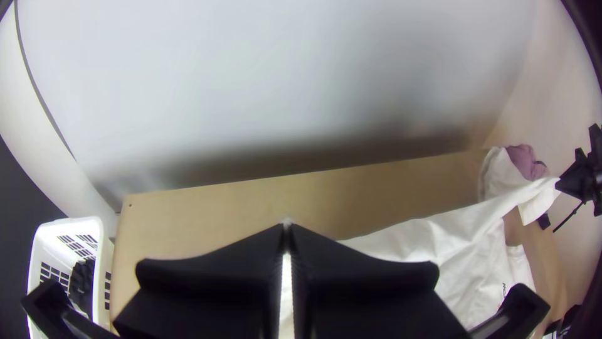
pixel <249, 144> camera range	0.586 meters
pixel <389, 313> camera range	0.034 meters
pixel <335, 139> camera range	0.609 meters
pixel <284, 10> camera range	0.337 meters
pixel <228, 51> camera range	0.388 meters
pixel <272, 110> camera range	0.515 meters
